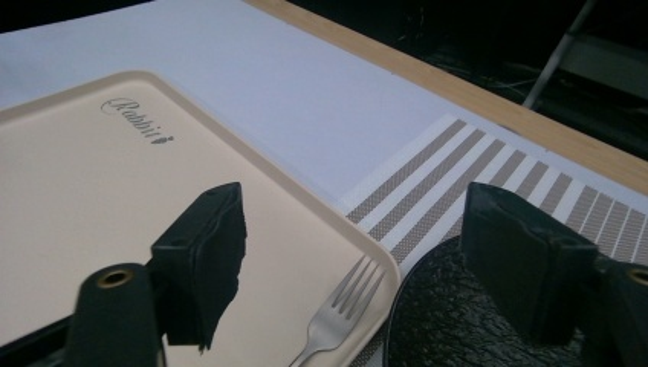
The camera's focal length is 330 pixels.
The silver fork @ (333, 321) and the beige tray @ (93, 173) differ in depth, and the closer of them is the silver fork.
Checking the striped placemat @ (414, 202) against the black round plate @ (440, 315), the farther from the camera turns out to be the striped placemat.
